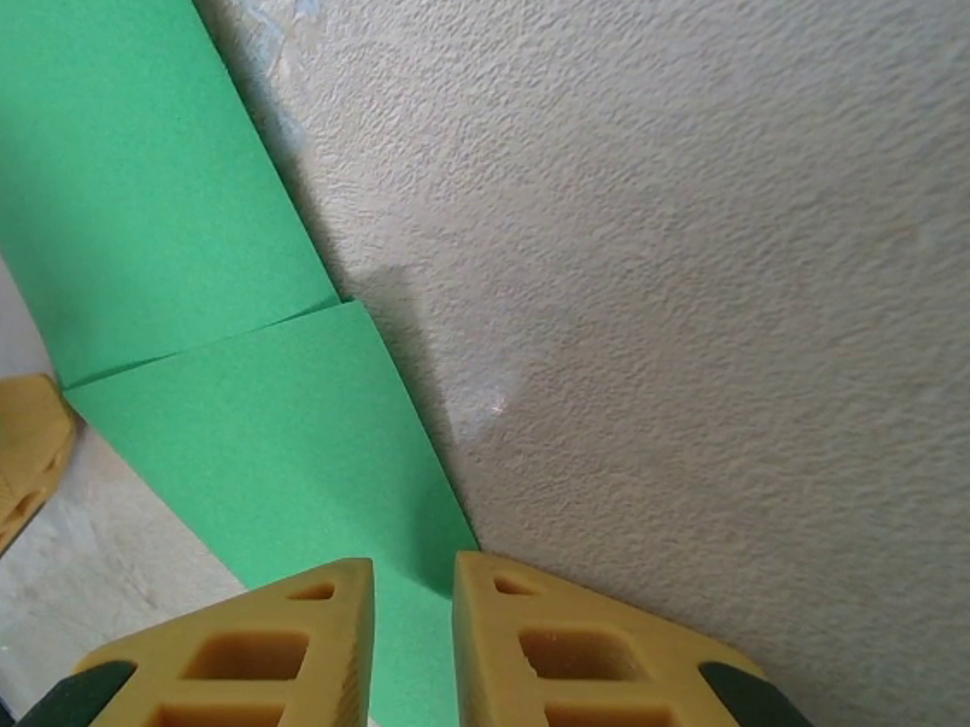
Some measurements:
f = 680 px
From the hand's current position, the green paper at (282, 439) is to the left.
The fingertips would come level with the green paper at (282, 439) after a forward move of 2 cm.
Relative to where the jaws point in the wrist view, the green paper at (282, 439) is 1 cm up.
